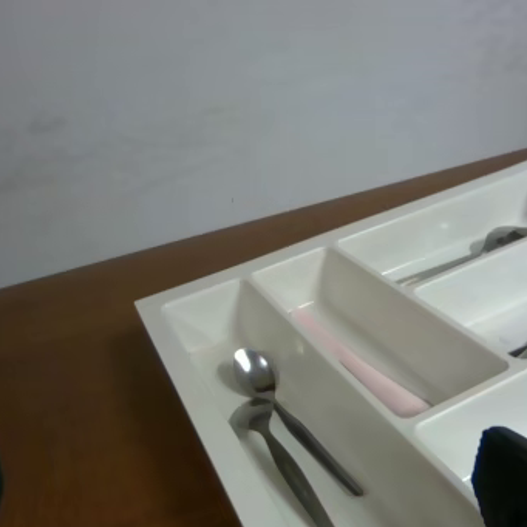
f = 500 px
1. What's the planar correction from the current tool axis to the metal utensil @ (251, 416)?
Right: 0.7 centimetres, down: 15.5 centimetres.
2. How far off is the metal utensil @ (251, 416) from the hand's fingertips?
~24.2 centimetres.
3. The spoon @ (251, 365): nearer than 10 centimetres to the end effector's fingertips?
No.
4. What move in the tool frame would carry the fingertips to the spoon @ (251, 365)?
Right: 0.7 centimetres, down: 14.4 centimetres, forward: 22.8 centimetres.
